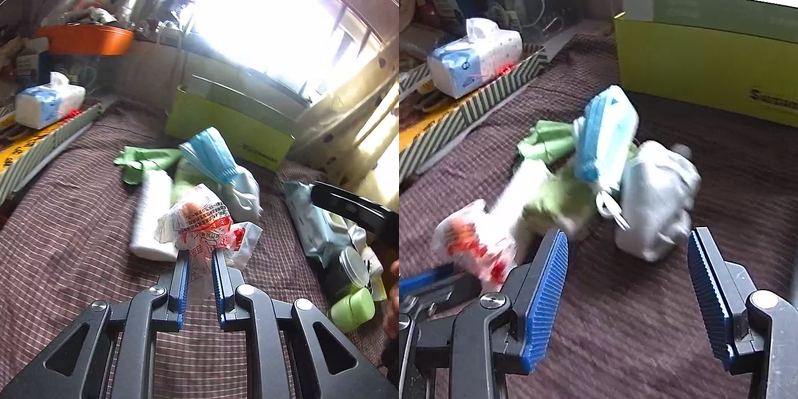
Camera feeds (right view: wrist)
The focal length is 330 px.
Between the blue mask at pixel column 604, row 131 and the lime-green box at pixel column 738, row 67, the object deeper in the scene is the lime-green box.
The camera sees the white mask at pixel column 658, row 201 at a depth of 23.0 cm.
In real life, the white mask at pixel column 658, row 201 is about 8.7 cm long.
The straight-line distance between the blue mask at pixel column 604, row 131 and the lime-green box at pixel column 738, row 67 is 17.0 cm.
